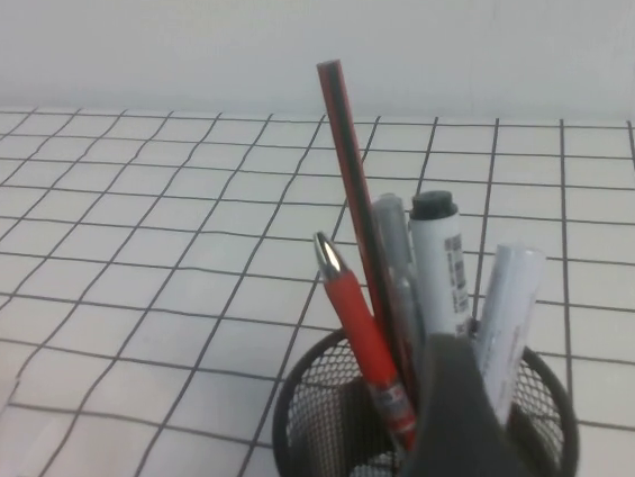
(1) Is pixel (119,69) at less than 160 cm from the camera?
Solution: yes
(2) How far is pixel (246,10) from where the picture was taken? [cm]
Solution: 57.6
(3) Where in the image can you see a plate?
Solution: not in view
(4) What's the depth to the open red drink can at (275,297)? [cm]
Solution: open red drink can not found
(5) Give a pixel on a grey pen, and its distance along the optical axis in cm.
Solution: (400,284), 22.9 cm
